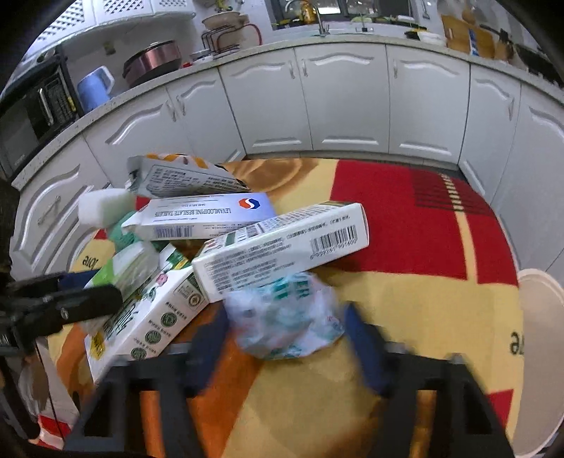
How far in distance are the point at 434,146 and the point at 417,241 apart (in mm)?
1238

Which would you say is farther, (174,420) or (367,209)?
(367,209)

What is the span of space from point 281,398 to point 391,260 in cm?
11.8

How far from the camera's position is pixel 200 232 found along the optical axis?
154 millimetres

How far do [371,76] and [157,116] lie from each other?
1.01m

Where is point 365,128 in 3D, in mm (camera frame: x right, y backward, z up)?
(456, -1011, 681)

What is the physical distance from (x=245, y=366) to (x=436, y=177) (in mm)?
262

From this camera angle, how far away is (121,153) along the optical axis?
0.54m

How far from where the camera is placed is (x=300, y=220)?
12.0 centimetres

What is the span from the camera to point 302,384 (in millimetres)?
106

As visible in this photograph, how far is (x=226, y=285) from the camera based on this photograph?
0.11m

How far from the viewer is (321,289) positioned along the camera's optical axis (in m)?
0.11

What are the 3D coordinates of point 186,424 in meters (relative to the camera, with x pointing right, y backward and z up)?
(-0.027, -0.041, -0.048)

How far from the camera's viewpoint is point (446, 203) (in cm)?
16.6

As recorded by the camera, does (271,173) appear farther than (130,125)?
No

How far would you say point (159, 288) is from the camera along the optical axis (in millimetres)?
121

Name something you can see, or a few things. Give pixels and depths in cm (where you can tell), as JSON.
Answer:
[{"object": "long white box", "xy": [282, 247], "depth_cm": 11.7}, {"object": "pale bin", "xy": [539, 352]}]

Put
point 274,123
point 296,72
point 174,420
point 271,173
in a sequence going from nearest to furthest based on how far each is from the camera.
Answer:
point 174,420
point 271,173
point 296,72
point 274,123
